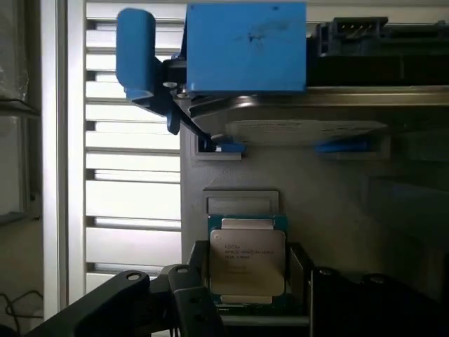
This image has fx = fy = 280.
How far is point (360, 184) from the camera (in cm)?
20.9
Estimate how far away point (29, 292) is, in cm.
111.5
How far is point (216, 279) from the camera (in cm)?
14.2
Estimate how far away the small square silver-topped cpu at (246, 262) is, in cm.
14.2
